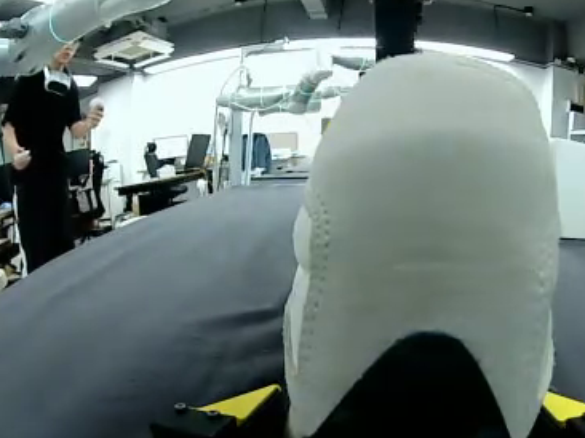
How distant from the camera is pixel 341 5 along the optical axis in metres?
4.295

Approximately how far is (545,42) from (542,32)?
0.170 metres

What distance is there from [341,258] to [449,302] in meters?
0.022

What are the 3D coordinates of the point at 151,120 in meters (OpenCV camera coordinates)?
(-2.573, -1.733, 5.371)

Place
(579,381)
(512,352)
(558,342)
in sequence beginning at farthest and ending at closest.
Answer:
1. (558,342)
2. (579,381)
3. (512,352)

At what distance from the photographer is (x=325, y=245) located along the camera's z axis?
0.065 m

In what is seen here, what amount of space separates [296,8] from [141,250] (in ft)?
16.959

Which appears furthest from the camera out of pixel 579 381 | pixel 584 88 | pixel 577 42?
pixel 584 88

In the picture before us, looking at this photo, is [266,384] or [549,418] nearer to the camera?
[549,418]

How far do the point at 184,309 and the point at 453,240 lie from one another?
0.209 metres

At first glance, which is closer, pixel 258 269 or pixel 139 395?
pixel 139 395

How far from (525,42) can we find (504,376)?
5519mm

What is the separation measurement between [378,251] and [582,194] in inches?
18.00

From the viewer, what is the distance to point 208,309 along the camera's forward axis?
8.80 inches

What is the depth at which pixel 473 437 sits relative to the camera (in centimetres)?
5.0

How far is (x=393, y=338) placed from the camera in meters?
0.059

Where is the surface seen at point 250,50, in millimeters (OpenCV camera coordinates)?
(-369, -1148, 2112)

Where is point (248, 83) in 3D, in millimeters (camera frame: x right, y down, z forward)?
(-313, -813, 1933)

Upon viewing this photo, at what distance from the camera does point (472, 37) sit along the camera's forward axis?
3.854 meters

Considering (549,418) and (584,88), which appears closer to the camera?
(549,418)

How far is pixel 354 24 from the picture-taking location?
14.159ft

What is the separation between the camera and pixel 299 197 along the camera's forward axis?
703mm

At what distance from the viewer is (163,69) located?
5.215 m
